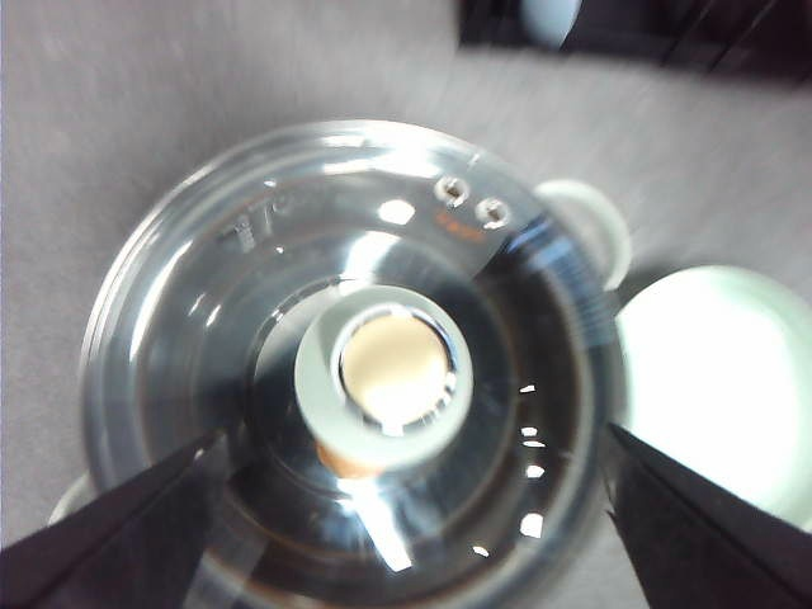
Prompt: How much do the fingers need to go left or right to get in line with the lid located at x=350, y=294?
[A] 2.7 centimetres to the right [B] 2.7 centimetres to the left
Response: B

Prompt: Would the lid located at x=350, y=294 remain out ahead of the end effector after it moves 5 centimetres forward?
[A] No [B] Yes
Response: B

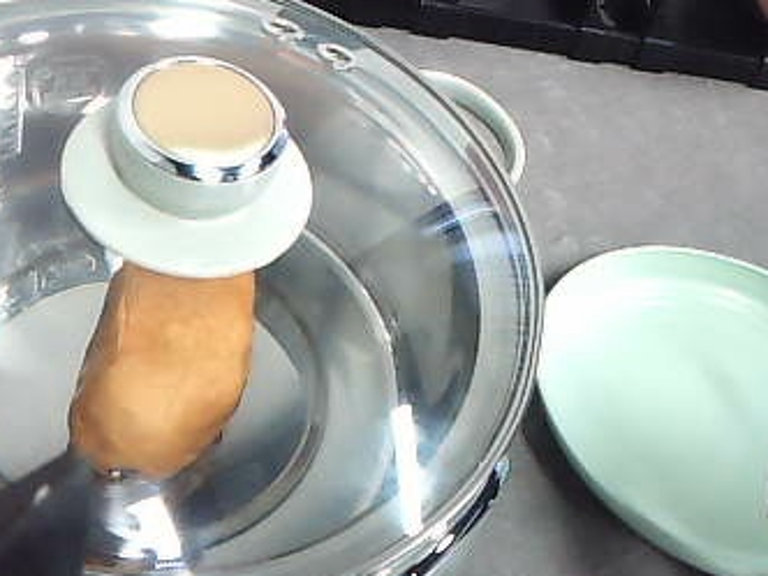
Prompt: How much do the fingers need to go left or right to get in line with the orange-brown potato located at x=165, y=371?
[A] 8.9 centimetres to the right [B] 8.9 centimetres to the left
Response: B

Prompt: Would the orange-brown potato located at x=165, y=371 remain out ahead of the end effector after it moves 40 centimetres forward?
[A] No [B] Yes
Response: A

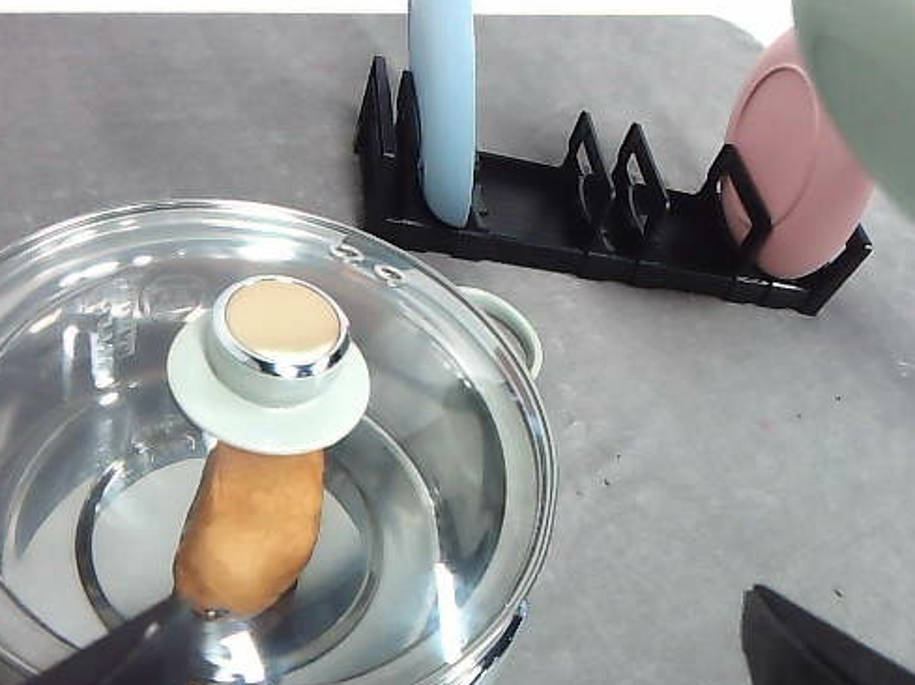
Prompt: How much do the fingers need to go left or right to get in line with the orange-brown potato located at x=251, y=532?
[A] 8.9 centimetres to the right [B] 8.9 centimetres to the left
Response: B

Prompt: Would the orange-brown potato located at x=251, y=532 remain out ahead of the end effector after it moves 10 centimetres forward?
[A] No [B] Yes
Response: B

